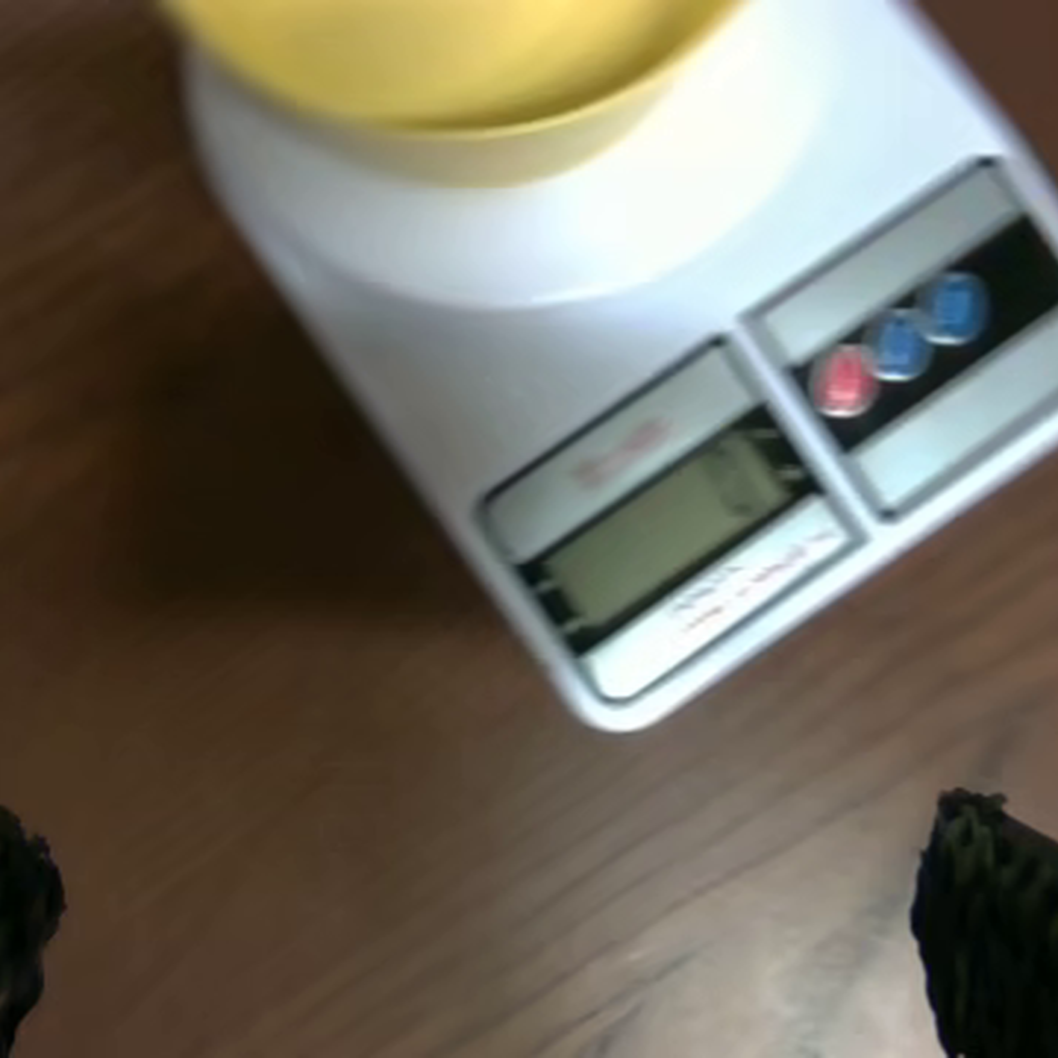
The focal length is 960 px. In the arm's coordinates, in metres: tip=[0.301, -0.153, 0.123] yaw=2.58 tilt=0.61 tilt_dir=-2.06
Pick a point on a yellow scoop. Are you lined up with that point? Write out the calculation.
Yellow scoop: at (448, 74)
Spot straight below the gripper: (512, 760)
Gap right in the image ≈ -0.013 m
Gap up in the image ≈ 0.135 m
Image right, in the arm's axes = (cos(yaw), sin(yaw)) = (cos(2.58), sin(2.58)) = (-0.846, 0.533)
Image up, in the arm's axes = (-sin(yaw), cos(yaw)) = (-0.533, -0.846)
Move = gap right · image right + gap up · image up = -0.013 · (-0.846, 0.533) + 0.135 · (-0.533, -0.846) = (-0.061, -0.121) m
Goal = tip + move = (0.301, -0.153) + (-0.061, -0.121) = (0.240, -0.274) m
Length of the move = √((-0.061)² + (-0.121)²) = 0.136 m
Lined up (within 0.02 m)? 0.136 ≥ 0.02, so no
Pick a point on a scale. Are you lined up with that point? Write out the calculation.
Scale: at (709, 354)
Spot straight below the gripper: (512, 760)
Gap right in the image ≈ 0.042 m
Gap up in the image ≈ 0.089 m
Image right, in the arm's axes = (cos(yaw), sin(yaw)) = (cos(2.58), sin(2.58)) = (-0.846, 0.533)
Image up, in the arm's axes = (-sin(yaw), cos(yaw)) = (-0.533, -0.846)
Move = gap right · image right + gap up · image up = 0.042 · (-0.846, 0.533) + 0.089 · (-0.533, -0.846) = (-0.083, -0.053) m
Goal = tip + move = (0.301, -0.153) + (-0.083, -0.053) = (0.218, -0.206) m
Length of the move = √((-0.083)² + (-0.053)²) = 0.098 m
Lined up (within 0.02 m)? 0.098 ≥ 0.02, so no
